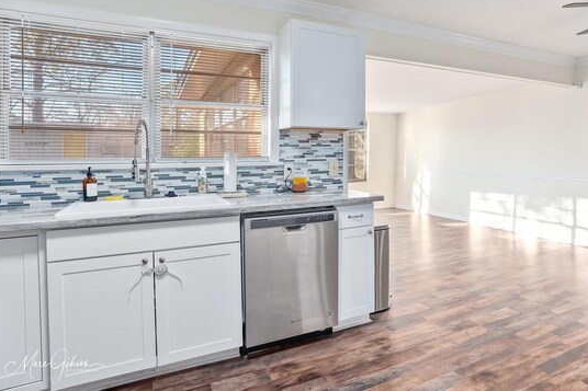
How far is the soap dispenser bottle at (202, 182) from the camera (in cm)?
268.9
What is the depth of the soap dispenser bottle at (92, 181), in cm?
235.2
